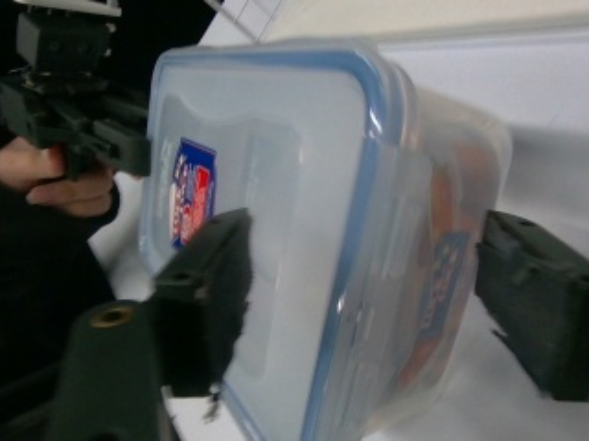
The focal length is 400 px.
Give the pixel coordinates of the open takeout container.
can't see any open takeout container
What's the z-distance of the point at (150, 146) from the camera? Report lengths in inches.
9.3 in
